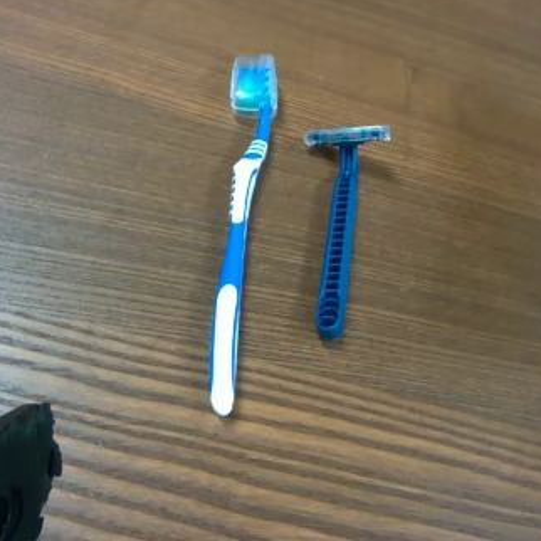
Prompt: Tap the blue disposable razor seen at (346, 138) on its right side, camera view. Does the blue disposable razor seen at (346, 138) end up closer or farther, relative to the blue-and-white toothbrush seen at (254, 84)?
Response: closer

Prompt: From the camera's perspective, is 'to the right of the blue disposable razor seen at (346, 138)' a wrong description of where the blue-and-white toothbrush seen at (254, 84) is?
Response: yes

